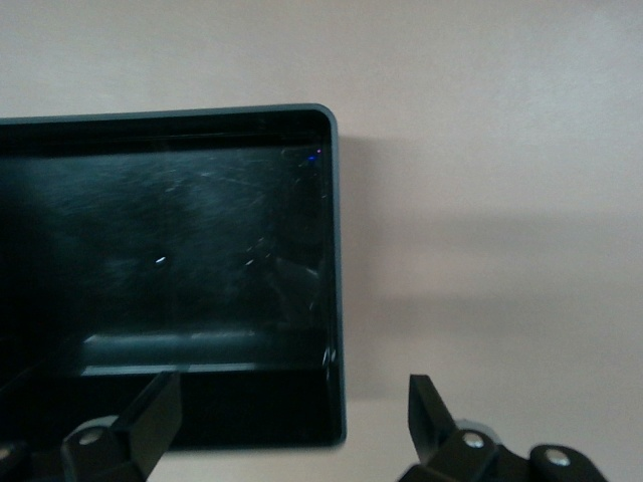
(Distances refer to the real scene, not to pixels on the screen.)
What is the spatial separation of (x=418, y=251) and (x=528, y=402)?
193 millimetres

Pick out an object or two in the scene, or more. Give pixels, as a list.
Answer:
- glossy black box (337, 301)

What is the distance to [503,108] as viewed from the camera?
1.069 feet

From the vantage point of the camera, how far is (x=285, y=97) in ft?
1.065

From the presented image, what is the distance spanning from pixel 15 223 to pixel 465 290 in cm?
41.2

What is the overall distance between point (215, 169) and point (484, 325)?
0.936 ft

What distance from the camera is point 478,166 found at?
0.336 m

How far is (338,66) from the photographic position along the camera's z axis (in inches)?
12.57

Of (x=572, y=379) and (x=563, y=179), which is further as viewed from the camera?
(x=572, y=379)

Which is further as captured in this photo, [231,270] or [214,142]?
[231,270]

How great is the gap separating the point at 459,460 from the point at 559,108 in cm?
32.9

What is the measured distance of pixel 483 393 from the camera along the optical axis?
380 millimetres

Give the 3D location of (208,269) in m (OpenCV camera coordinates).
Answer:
(-0.105, 0.025, 0.353)

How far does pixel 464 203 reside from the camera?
1.124 feet

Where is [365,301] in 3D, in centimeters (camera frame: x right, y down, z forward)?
(3.8, 5.5, 36.1)

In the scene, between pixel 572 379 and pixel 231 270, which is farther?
pixel 572 379

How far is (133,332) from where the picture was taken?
36.4 cm

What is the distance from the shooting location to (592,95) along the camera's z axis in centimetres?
32.4
